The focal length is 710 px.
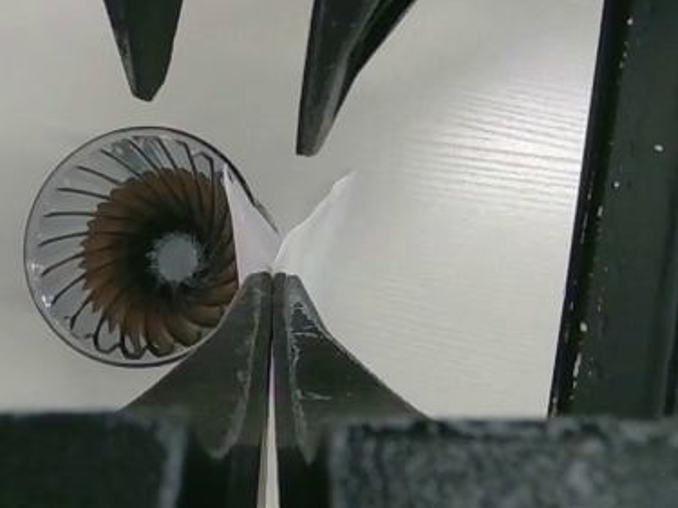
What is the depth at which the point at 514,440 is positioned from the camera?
35mm

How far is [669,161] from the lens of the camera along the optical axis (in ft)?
1.570

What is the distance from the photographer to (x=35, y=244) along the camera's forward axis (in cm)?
31.8

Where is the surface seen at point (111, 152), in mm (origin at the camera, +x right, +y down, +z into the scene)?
(-110, -49, 330)

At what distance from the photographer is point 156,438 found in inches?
1.44

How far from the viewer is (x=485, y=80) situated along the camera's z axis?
0.489 m

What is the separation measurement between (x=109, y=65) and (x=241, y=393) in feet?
1.511

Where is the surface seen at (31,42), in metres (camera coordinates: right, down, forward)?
(-0.227, -0.156, 0.495)

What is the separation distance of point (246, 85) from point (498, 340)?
0.794 ft

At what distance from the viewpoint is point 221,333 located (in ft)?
0.356

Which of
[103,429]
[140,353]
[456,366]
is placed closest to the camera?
[103,429]

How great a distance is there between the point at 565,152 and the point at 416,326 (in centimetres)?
15.3

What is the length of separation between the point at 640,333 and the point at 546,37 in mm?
207

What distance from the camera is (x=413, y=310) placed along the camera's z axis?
47.1 centimetres

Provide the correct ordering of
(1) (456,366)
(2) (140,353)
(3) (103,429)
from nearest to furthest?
(3) (103,429)
(2) (140,353)
(1) (456,366)

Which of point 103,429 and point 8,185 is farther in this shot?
point 8,185

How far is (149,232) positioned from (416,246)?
18.2 cm

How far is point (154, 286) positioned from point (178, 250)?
0.025m

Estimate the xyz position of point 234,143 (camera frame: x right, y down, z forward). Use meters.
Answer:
(-0.073, -0.077, 0.484)

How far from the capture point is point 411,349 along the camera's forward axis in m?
0.468

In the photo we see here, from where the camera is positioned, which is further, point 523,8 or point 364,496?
point 523,8

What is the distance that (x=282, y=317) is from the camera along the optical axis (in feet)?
0.386

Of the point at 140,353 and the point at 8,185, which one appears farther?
the point at 8,185
